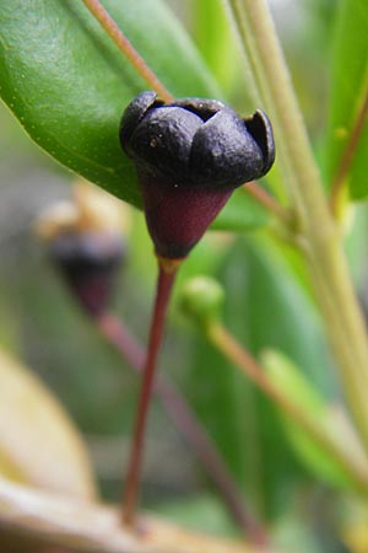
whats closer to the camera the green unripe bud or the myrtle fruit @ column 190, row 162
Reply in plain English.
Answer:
Looking at the green unripe bud and the myrtle fruit @ column 190, row 162, the camera sits closer to the myrtle fruit.
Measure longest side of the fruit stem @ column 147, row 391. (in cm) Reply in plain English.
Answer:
The span of the fruit stem @ column 147, row 391 along its longest direction is 1.5 centimetres.
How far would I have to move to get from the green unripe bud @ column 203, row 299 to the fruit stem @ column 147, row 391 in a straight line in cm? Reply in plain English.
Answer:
In the real scene, the green unripe bud @ column 203, row 299 and the fruit stem @ column 147, row 391 are separated by 0.8 centimetres, point to point.
